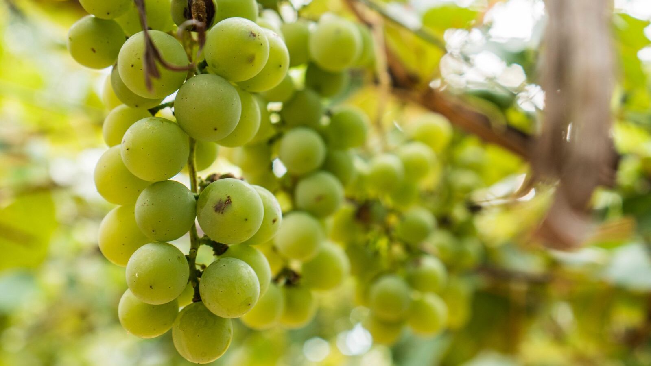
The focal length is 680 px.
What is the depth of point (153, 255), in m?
0.176
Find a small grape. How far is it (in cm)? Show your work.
Position in the image: (157, 273)
Edge pixels: (129, 288), (185, 256)
Size in the image = √((185 − 129)² + (288 − 256)²) = 64 px
Actual size ≈ 1.7 cm
Distance from the camera = focal length × actual size / size in the image = 680 × 1.7 / 64 = 18.1 cm
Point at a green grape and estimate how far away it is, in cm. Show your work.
Position in the image: (137, 66)
Edge pixels: (118, 60), (187, 71)
Size in the image = √((187 − 118)² + (71 − 60)²) = 70 px
Actual size ≈ 1.8 cm
Distance from the camera = focal length × actual size / size in the image = 680 × 1.8 / 70 = 17.5 cm
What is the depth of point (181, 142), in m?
0.180
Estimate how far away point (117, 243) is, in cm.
19.5
